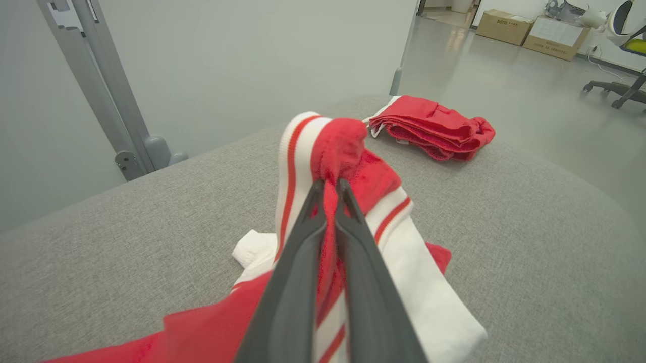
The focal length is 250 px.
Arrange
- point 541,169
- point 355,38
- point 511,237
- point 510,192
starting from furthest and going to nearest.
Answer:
1. point 355,38
2. point 541,169
3. point 510,192
4. point 511,237

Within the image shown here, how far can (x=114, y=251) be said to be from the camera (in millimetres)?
182

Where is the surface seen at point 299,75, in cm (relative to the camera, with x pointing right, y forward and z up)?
(-6.9, 70.1, 28.4)

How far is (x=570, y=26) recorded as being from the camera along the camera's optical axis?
242.6 centimetres

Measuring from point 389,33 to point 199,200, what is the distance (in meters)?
0.935

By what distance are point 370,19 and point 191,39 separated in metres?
0.581

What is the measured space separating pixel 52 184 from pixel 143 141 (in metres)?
0.160

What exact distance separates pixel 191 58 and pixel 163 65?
54 mm

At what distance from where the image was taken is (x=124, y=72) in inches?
16.11

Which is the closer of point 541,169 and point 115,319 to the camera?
point 115,319

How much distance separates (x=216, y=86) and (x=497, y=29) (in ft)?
11.877

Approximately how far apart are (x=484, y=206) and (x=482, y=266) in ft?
0.270

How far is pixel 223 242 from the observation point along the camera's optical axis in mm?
197

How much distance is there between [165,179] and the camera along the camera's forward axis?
0.803 feet

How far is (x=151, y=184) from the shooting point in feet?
0.775

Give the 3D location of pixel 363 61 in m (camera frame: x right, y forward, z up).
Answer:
(0.143, 0.867, 0.404)

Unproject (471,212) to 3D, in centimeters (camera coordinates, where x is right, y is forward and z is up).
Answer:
(15.7, 26.0, -3.9)

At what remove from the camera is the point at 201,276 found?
174mm

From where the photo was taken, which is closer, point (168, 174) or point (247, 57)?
point (168, 174)

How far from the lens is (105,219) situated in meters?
0.201

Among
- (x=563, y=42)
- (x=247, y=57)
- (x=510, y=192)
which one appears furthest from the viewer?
(x=563, y=42)

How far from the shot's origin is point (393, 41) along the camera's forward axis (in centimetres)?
92.4

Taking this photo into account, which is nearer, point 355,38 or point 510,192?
point 510,192
